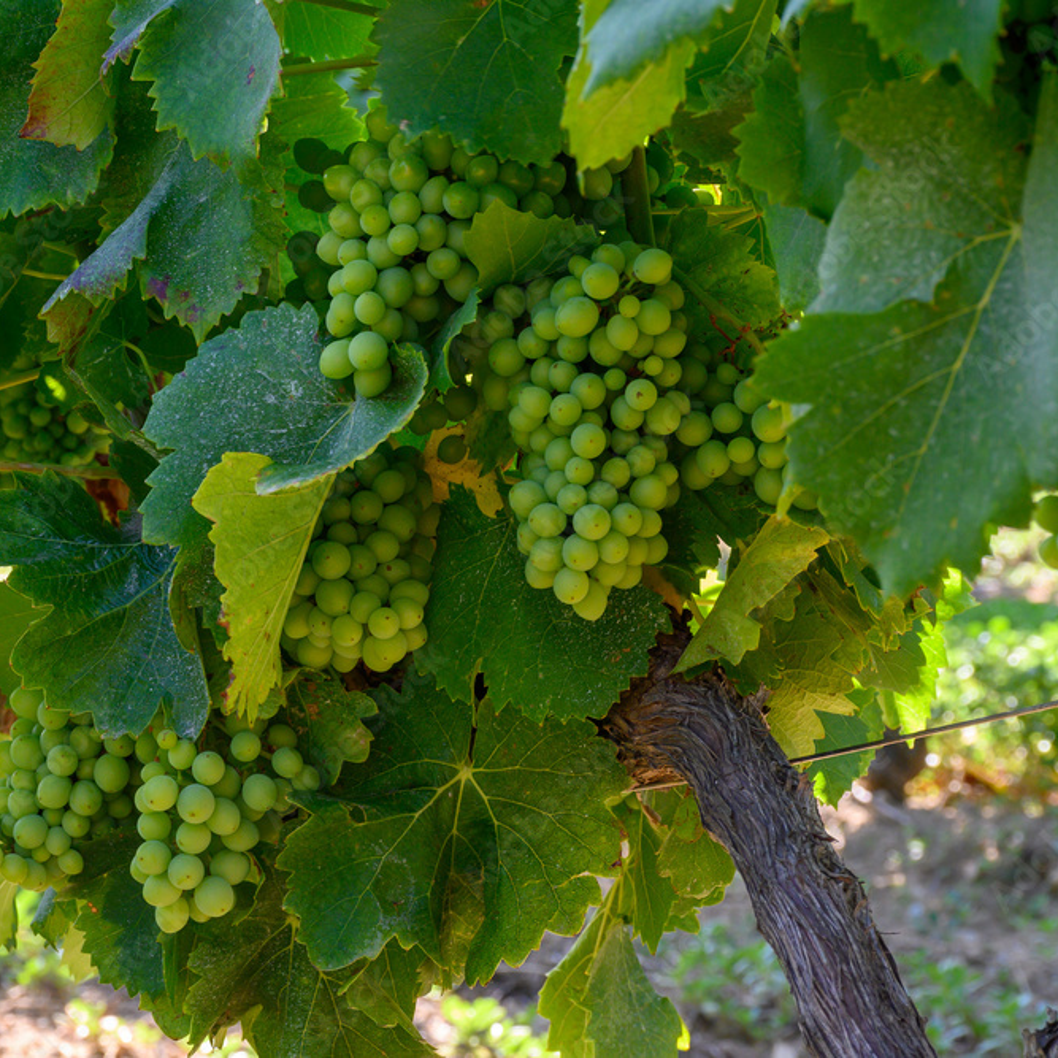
camera-to-bunch of green grapes at pixel (590, 417) distance - 0.67 metres
nearest pick (the grape stem at pixel (23, 467), the green leaf at pixel (957, 354)) - the green leaf
sensor-to-spot at pixel (863, 327) distance - 0.56 metres
the spot at pixel (256, 7) camera depth - 0.69 metres
the spot at pixel (67, 660) or the spot at pixel (816, 187) in front - the spot at pixel (816, 187)
distance between the bunch of green grapes at pixel (590, 417) and the grape stem at pixel (23, 467) - 0.33 metres
the spot at pixel (863, 327) to the green leaf at pixel (957, 354) straight line - 0.03 metres
